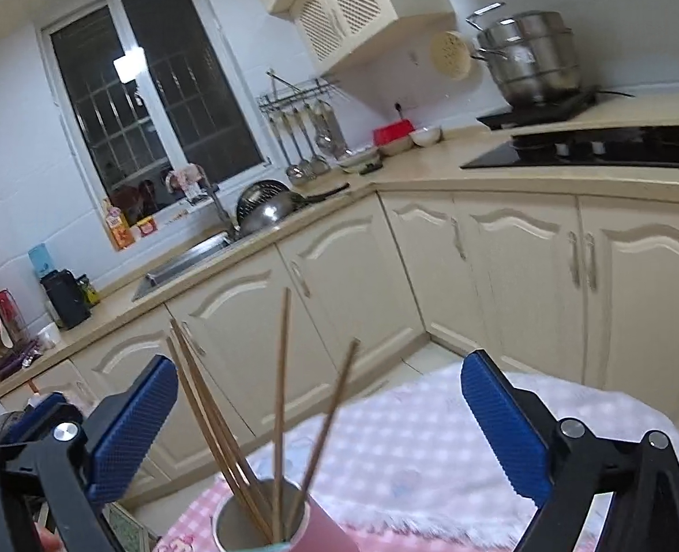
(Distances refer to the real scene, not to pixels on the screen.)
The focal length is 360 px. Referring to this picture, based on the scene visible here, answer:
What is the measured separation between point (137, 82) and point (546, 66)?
174.5 centimetres

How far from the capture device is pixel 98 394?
101.1 cm

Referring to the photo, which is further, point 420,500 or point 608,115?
point 608,115

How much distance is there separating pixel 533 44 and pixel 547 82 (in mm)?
105

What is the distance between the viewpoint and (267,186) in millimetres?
1453

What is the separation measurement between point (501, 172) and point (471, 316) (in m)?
0.552

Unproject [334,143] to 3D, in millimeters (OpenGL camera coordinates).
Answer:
(-20, 684, -1763)

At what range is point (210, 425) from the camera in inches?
9.48

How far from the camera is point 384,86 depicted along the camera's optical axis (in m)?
1.746

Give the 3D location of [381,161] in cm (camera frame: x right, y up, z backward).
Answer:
(21.0, 55.8, -168.0)

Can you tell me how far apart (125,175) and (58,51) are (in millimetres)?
856

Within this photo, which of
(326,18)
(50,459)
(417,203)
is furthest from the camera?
(326,18)

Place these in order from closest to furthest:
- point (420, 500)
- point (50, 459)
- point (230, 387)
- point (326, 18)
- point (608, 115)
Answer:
point (50, 459), point (420, 500), point (608, 115), point (230, 387), point (326, 18)

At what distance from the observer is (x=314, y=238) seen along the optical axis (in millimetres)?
1241

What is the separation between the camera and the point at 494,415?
0.090 metres

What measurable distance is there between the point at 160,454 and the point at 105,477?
1.442 meters

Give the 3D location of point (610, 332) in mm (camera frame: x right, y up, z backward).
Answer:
(636, -142, -653)

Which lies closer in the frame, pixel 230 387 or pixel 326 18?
pixel 230 387

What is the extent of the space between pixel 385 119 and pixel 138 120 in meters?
1.327

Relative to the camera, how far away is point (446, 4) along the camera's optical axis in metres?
1.059

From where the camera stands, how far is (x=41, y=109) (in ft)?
3.633

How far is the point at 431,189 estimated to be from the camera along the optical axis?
1020mm

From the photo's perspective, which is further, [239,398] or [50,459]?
[239,398]
